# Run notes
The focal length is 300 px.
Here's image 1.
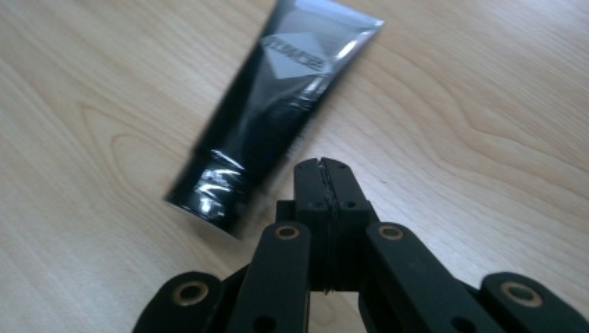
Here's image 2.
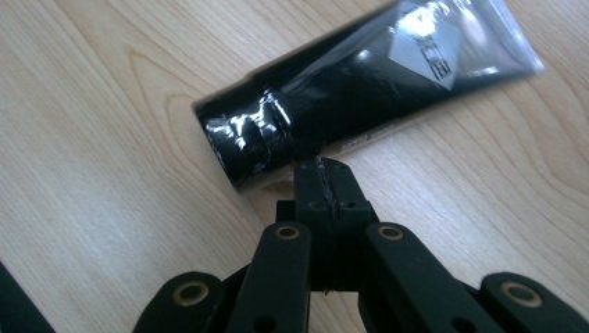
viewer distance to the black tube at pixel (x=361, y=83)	4.4 in.
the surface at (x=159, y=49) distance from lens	5.4 in.
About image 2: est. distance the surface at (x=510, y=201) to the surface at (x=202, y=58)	5.9 in.
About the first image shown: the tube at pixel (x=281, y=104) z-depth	5.3 in.
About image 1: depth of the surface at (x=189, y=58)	6.8 in.
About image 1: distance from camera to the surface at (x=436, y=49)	6.7 in.
